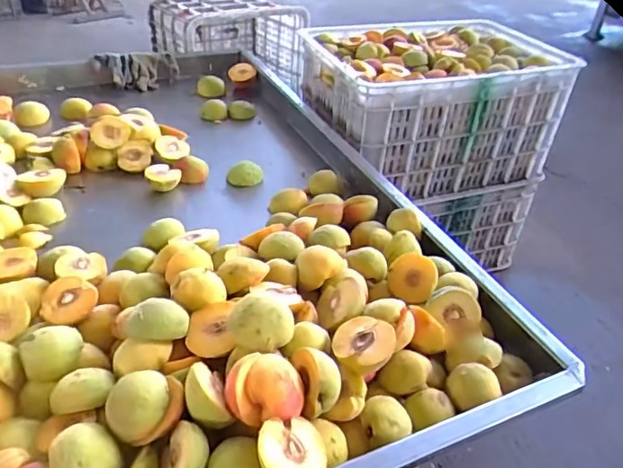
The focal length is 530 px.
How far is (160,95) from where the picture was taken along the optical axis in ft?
4.273

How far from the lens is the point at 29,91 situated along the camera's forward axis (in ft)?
4.000

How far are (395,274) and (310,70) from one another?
695mm

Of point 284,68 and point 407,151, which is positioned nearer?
point 407,151

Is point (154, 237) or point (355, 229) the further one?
point (355, 229)

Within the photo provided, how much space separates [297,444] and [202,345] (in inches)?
5.62

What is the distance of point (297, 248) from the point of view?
2.214 ft

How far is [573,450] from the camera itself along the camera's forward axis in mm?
1030

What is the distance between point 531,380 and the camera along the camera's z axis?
600 millimetres

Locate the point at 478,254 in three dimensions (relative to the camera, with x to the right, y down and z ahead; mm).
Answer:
(491, 60, 1546)

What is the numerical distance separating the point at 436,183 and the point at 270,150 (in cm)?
40.0

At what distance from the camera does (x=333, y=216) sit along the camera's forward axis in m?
0.781

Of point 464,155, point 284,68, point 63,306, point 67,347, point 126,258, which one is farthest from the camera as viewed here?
point 284,68

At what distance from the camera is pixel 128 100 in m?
1.275

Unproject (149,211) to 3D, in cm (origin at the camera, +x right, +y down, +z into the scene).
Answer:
(-25.6, -3.6, 83.2)

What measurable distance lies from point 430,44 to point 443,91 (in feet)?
1.177

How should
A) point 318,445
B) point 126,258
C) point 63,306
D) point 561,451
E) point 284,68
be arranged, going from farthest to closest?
point 284,68, point 561,451, point 126,258, point 63,306, point 318,445

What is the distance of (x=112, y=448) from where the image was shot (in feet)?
1.460

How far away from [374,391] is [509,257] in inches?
46.93

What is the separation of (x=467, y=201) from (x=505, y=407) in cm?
89.1

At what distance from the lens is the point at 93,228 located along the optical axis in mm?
803

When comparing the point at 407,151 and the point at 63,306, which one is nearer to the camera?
the point at 63,306

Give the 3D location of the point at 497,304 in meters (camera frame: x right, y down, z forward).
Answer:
(0.234, 0.089, 0.662)
